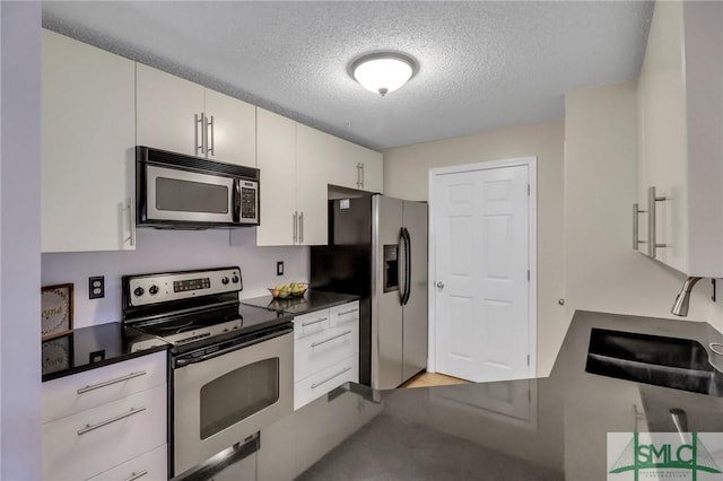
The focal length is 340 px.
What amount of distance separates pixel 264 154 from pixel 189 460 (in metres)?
1.85

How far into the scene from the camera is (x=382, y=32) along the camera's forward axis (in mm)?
1537

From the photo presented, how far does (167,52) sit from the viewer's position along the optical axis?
68.7 inches

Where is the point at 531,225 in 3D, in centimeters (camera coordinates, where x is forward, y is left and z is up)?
(288, -145, 13)

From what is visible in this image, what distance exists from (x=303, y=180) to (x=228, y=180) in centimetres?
71

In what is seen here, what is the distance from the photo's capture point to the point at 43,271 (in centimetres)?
169

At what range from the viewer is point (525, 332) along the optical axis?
2.90 meters

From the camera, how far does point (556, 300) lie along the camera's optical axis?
278 cm

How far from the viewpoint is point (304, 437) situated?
77 centimetres

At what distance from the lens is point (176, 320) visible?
210cm

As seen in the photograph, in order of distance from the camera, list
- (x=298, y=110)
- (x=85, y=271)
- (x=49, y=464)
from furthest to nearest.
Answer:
(x=298, y=110), (x=85, y=271), (x=49, y=464)

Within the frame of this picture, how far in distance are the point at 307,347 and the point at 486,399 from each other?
5.39 ft

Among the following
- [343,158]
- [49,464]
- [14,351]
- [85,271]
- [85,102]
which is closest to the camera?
[14,351]

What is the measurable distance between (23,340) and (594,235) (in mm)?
2574

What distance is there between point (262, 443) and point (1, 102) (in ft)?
2.92

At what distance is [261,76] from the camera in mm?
1998

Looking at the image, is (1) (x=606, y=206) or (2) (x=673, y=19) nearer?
(2) (x=673, y=19)

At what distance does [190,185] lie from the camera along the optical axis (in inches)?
74.7

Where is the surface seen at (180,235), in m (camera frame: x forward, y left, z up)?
(2.26, 1.22, 0.03)

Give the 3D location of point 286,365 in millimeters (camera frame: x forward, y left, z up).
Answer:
(2184, 487, -809)

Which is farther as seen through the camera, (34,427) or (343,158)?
(343,158)

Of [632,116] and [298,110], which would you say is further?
[298,110]

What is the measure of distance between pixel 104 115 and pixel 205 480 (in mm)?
1716
